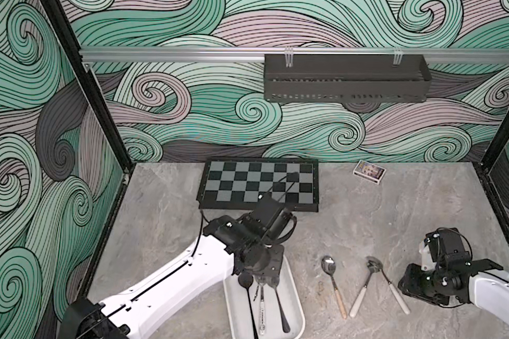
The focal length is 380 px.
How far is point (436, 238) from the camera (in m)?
0.75
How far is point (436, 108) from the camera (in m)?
1.12
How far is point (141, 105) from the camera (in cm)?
111.2
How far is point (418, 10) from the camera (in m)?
0.91
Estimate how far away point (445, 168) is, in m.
1.24
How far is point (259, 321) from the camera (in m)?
0.89
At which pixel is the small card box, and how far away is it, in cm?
(374, 173), 119.9 cm
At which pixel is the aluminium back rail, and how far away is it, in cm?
(312, 51), 95.9 cm
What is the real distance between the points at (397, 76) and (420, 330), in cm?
62.8
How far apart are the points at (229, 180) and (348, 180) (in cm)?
37.4
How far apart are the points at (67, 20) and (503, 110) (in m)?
1.20
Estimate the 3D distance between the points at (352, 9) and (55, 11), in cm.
69.3
